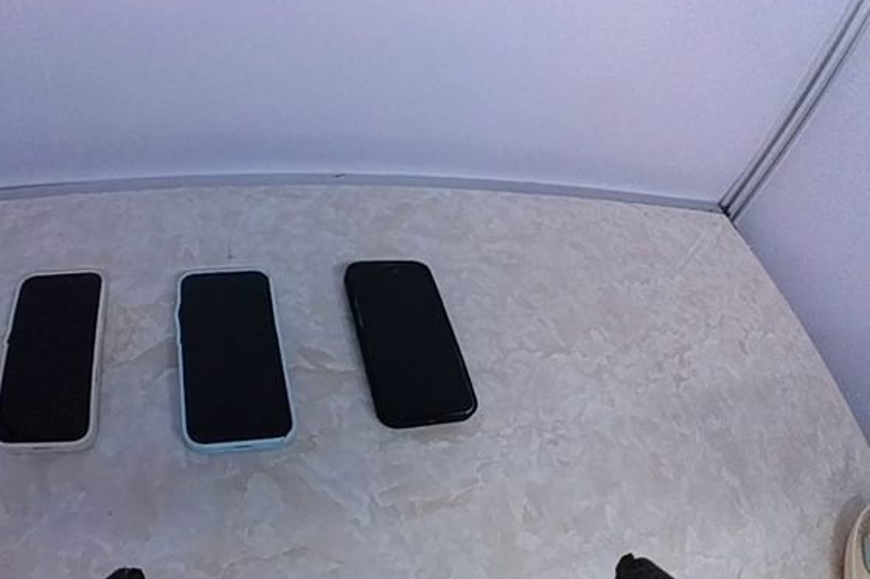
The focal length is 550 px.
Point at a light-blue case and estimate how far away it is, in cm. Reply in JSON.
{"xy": [233, 357], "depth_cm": 37.5}
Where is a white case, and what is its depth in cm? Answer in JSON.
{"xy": [50, 357], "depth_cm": 34.3}
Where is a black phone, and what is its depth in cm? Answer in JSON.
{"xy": [410, 340], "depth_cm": 42.0}
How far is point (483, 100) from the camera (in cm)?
53.2
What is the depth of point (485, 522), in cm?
35.3
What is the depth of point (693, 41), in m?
0.502
